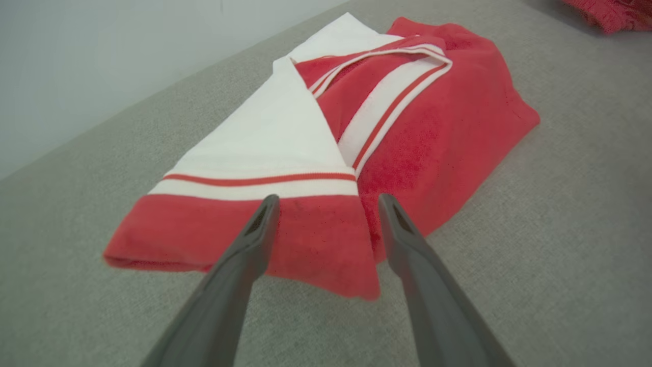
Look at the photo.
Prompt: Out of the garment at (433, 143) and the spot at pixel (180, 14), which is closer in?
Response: Going with the garment at (433, 143).

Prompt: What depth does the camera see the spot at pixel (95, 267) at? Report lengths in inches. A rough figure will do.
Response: The spot at pixel (95, 267) sits about 7 in away.

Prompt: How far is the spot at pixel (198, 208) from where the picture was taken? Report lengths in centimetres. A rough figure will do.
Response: About 11 cm.

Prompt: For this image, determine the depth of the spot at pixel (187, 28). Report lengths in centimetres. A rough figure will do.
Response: Roughly 40 cm.

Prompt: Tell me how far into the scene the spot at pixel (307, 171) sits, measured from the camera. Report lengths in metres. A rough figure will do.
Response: 0.12 m or so.

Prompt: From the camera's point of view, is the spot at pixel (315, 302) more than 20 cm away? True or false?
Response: False

